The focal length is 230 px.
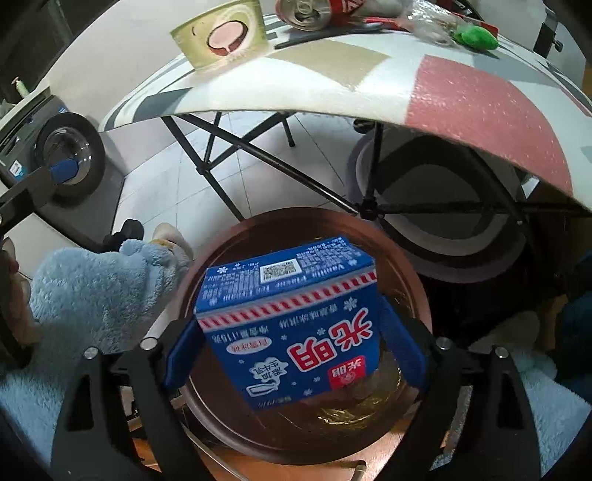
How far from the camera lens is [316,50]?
107mm

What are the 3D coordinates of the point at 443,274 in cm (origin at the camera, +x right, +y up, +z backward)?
(24.0, -6.1, -31.3)

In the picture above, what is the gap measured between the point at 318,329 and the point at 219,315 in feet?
0.14

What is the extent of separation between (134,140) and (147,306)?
3.779 ft

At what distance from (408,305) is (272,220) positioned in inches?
6.38

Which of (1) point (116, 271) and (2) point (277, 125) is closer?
(1) point (116, 271)

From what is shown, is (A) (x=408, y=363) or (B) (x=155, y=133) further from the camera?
(B) (x=155, y=133)

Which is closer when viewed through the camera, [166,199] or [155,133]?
[166,199]

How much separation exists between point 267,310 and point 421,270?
32.8 cm

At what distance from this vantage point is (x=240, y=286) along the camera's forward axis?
0.321 ft

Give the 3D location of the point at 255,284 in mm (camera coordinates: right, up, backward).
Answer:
(-18, -21, -97)

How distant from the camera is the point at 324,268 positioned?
99mm

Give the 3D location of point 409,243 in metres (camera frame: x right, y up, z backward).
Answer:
(0.183, -0.011, -0.340)

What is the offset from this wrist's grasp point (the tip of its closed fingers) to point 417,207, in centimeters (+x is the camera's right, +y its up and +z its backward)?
(16.2, 7.7, -14.5)

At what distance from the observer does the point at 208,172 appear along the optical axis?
480 millimetres

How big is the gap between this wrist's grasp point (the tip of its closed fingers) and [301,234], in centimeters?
13.8

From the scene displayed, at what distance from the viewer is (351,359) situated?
0.11m

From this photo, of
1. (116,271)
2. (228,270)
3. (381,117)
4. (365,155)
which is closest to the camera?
(381,117)

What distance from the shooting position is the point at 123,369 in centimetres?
5.4

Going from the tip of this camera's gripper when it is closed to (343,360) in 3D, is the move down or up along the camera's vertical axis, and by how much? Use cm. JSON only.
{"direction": "down", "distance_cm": 2.8}

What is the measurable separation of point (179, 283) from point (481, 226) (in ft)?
2.11

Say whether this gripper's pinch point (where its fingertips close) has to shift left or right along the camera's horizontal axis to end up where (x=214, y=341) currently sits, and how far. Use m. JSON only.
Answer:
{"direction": "left", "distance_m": 0.038}

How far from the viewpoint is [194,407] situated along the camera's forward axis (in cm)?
16.2

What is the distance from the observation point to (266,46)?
141mm

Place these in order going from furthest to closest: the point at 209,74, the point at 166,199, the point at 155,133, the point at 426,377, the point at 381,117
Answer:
the point at 155,133 > the point at 166,199 > the point at 209,74 > the point at 381,117 > the point at 426,377

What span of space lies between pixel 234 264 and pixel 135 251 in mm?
441

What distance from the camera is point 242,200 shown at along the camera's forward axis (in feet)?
2.43
